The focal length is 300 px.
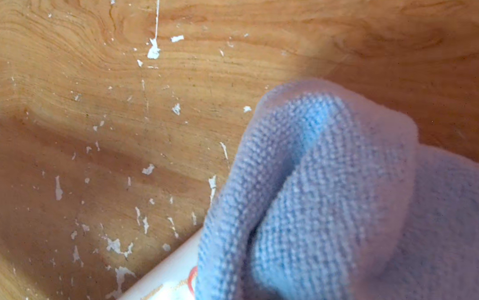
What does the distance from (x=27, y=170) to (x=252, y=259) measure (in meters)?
0.278

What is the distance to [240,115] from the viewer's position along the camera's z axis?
0.176m

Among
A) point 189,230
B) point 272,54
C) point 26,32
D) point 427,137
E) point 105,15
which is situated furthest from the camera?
point 26,32

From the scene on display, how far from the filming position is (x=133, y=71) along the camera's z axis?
0.216m

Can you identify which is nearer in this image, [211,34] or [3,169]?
[211,34]

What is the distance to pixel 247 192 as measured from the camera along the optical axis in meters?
0.083

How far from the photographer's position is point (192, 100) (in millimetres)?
191

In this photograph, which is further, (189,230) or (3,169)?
(3,169)

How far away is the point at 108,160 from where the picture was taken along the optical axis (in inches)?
8.84

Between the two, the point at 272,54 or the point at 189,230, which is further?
the point at 189,230

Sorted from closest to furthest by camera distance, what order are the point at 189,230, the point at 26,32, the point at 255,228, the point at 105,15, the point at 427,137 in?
the point at 255,228 → the point at 427,137 → the point at 189,230 → the point at 105,15 → the point at 26,32

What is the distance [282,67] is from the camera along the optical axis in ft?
0.544

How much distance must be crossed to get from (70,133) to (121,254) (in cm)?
10.3

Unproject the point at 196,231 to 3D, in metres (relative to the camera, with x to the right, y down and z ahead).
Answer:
(-0.027, 0.047, 0.188)

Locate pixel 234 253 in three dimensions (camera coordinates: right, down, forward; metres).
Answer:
(-0.001, 0.025, 0.078)

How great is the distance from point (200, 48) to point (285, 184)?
13.0 centimetres

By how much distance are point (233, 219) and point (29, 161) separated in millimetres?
269

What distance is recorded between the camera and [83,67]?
0.786 feet

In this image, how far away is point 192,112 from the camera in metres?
0.192

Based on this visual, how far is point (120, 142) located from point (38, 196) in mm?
109

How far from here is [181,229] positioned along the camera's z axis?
7.62 inches

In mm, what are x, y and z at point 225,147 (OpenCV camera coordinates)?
(-9, -1, 180)

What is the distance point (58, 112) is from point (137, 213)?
11.7cm
